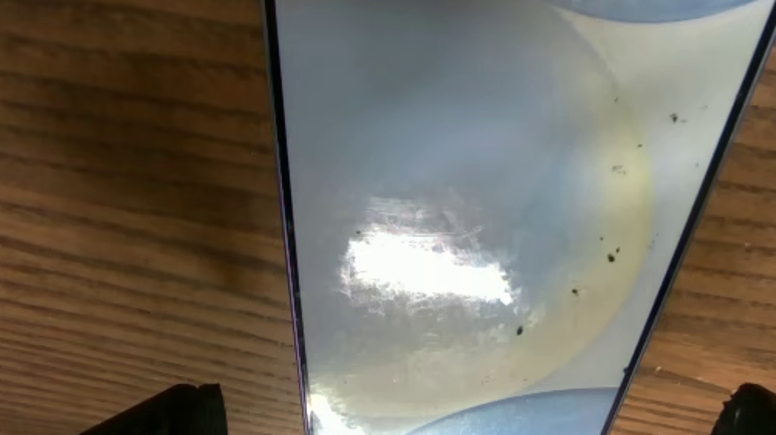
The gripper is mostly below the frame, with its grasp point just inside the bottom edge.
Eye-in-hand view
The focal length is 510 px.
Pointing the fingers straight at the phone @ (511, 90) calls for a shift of 0.01 m to the right and 0.06 m up.
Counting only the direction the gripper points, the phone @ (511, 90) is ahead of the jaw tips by 0.01 m.
